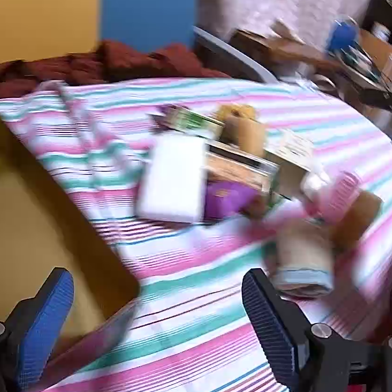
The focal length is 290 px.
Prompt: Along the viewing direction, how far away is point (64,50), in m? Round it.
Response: about 0.79m

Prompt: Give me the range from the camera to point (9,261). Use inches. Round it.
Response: about 8in

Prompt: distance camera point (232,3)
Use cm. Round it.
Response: about 94cm

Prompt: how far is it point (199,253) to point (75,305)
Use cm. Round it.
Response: about 12cm

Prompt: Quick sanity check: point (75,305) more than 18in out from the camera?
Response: no

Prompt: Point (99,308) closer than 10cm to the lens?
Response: no

